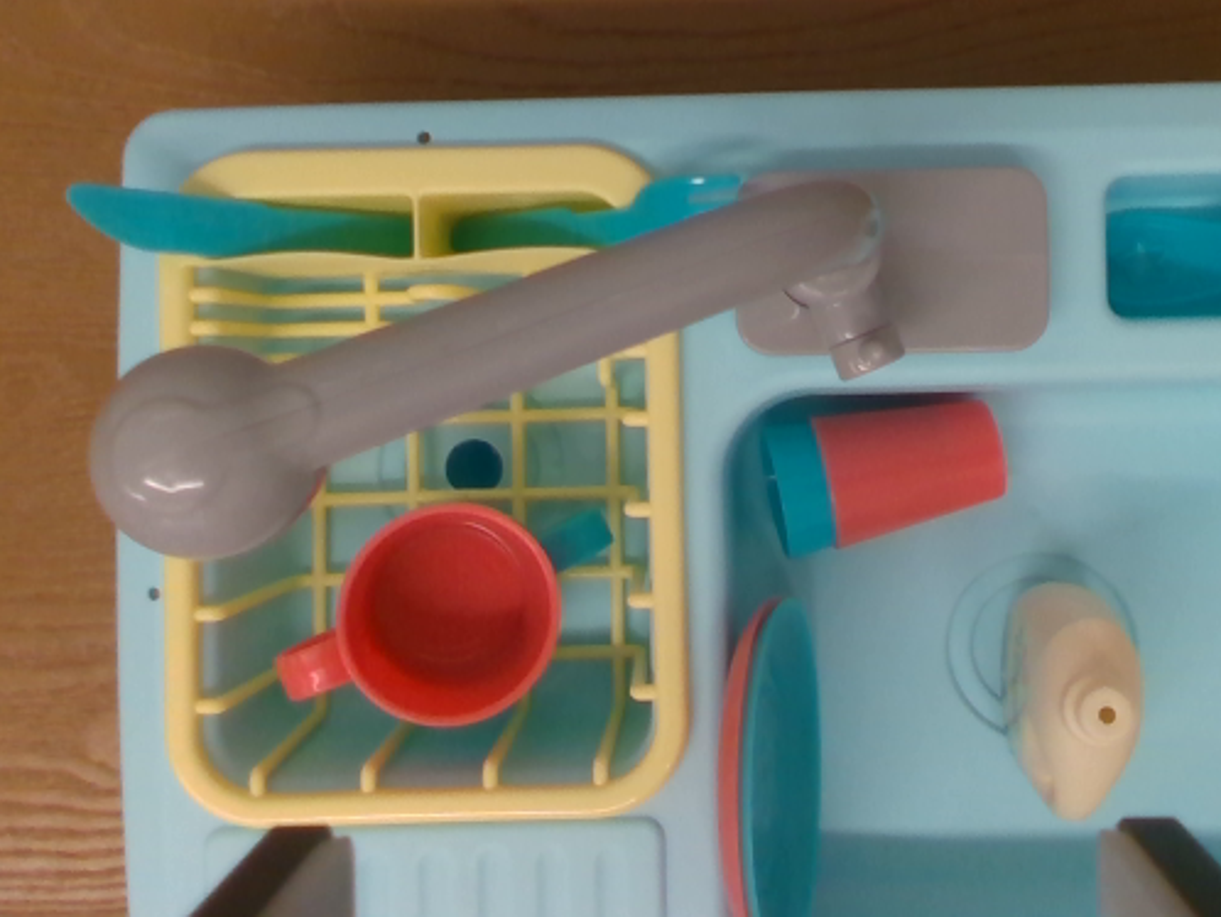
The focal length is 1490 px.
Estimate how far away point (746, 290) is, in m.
0.255
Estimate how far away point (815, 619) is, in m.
0.476
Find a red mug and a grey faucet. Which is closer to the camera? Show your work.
Red mug: at (449, 599), depth ≈ 43.7 cm
Grey faucet: at (214, 440), depth ≈ 21.9 cm
Depths: 21.9 < 43.7
Closer to the camera: grey faucet
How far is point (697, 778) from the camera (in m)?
0.412
